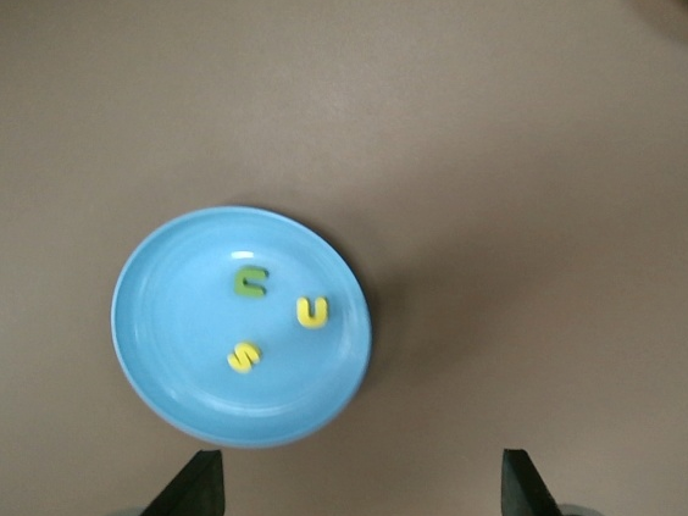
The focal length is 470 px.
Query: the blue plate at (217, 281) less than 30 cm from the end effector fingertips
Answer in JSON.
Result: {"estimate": true}
